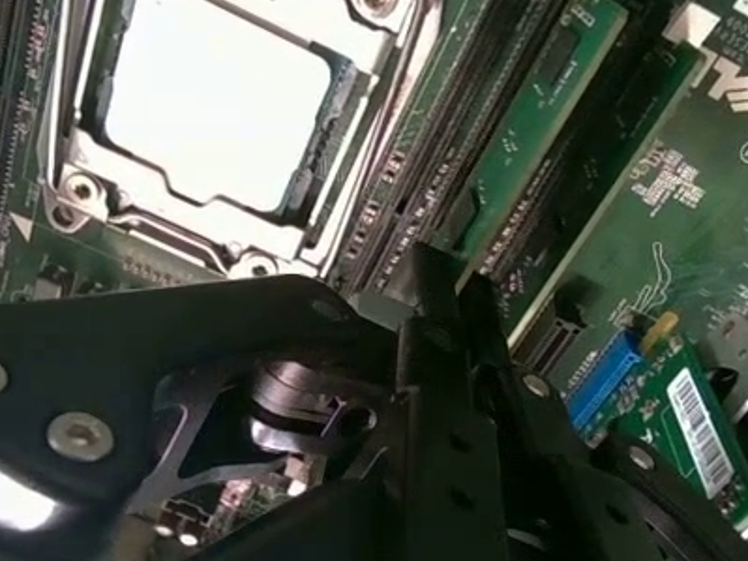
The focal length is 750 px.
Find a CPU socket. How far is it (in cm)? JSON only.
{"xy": [250, 44], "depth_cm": 15.4}
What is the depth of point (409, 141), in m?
0.168
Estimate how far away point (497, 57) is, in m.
0.156
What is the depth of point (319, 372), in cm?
11.3
